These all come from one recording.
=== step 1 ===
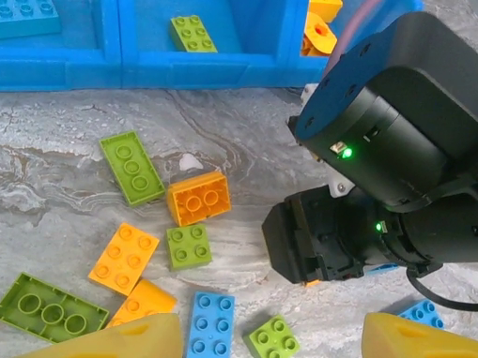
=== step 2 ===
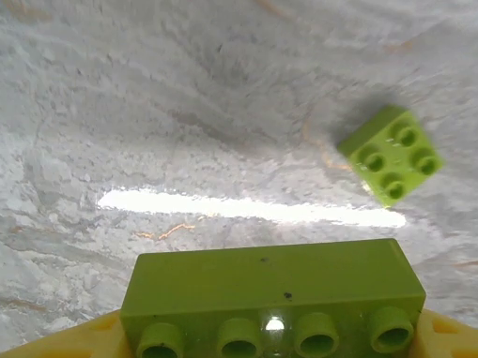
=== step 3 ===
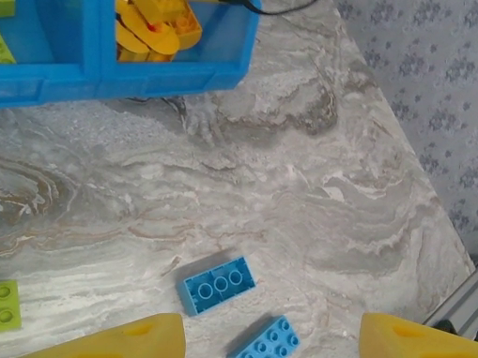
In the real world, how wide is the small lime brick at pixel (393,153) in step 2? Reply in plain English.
The small lime brick at pixel (393,153) in step 2: about 1.3 inches.
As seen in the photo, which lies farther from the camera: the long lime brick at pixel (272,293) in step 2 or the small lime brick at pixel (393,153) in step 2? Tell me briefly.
The small lime brick, by depth.
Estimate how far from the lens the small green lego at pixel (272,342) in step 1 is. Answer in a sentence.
I'd say 11.2 inches.
